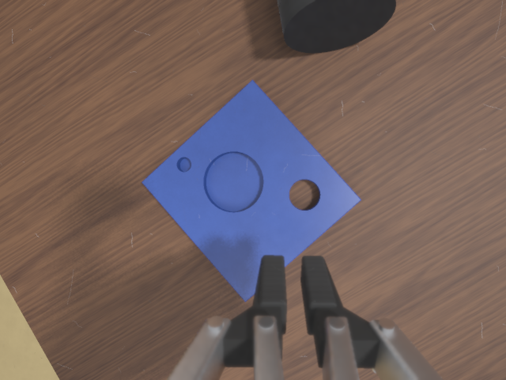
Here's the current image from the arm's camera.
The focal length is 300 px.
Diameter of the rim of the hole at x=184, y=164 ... 10 mm
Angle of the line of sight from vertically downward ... 8 deg
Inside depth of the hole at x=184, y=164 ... 6 mm
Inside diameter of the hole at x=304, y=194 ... 21 mm
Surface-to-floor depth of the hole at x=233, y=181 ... 6 mm
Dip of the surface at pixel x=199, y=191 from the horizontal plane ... 1 deg
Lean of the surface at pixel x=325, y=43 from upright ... 0 deg
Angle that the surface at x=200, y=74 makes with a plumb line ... 90 deg
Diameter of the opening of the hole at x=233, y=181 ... 41 mm
